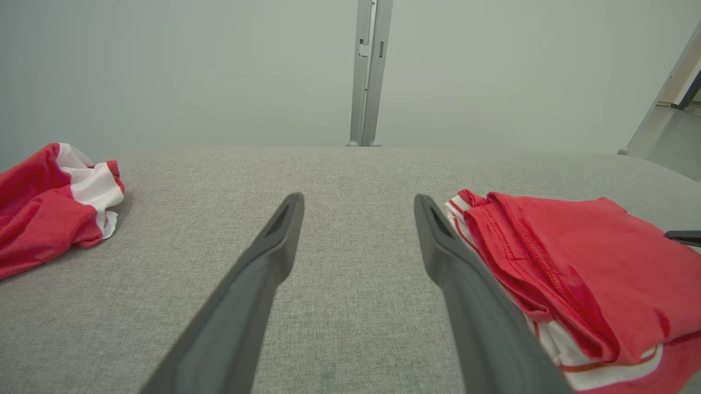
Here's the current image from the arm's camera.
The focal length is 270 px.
The z-distance from the camera to the point at (609, 109) is 823 mm.
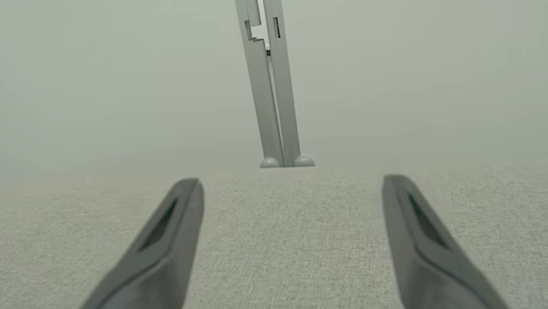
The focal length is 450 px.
The z-distance from the camera to the point at (34, 203) is 542 mm.
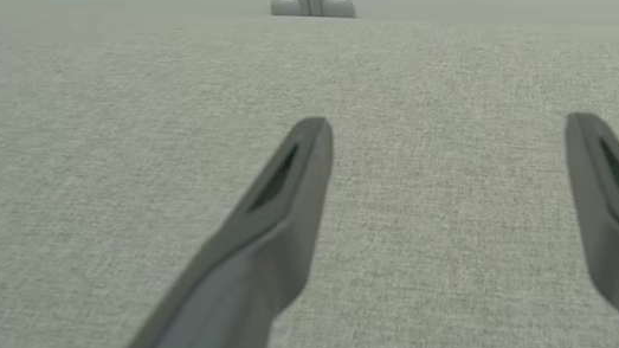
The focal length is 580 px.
The z-distance from the camera to the point at (291, 239) is 88 mm.
